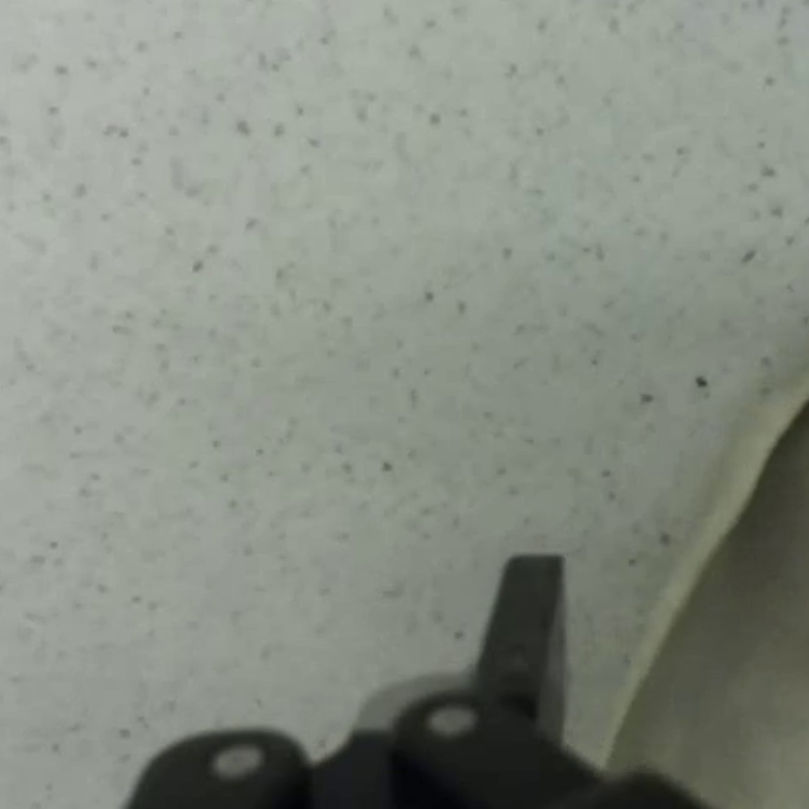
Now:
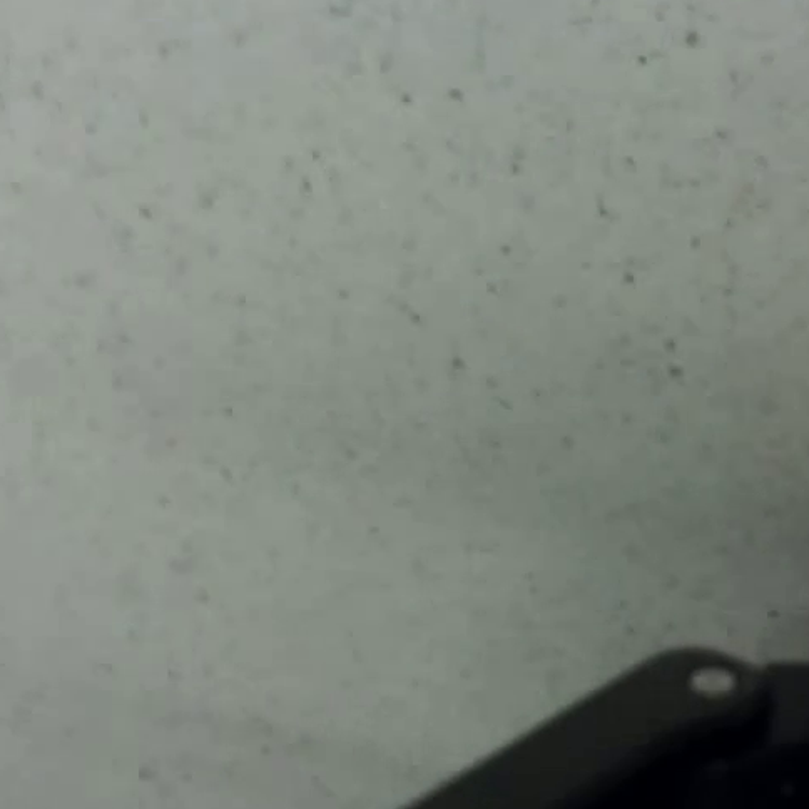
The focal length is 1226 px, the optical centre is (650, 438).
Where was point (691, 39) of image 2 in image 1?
[668, 527]
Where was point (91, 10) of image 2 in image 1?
[203, 632]
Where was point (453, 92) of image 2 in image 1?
hidden
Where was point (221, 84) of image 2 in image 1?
[316, 652]
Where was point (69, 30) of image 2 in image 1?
[189, 649]
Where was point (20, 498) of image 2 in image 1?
out of view
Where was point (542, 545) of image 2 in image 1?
out of view
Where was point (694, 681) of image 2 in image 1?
on the gripper
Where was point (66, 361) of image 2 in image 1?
out of view
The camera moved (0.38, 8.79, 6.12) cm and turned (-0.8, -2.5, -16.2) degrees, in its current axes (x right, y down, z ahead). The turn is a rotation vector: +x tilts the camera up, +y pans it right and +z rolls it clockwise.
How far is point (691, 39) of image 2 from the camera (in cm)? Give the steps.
In image 1: (668, 527)
Lens distortion: small
With the camera's turn undone = (668, 527) rotated by (0.8, 2.5, 16.2) degrees = (698, 519)
Shift in y = 519 - 39 = 480 px
Pixels from centre = 519 - 438 = 81 px
Depth = (focal length * move down - pixels from centre * move ahead) / shift = (1226 * 8.79 - 81 * 6.12) / 480 = (10776.54 - 495.72) / 480 = 10280.82 / 480 = 21.4 cm
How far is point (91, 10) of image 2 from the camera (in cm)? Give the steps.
In image 1: (203, 632)
Lens distortion: small
With the camera's turn undone = (203, 632) rotated by (0.8, 2.5, 16.2) degrees = (229, 489)
Shift in y = 489 - 10 = 479 px
Pixels from centre = 489 - 438 = 51 px
Depth = (focal length * move down - pixels from centre * move ahead) / shift = (1226 * 8.79 - 51 * 6.12) / 479 = (10776.54 - 312.12) / 479 = 10464.42 / 479 = 21.8 cm
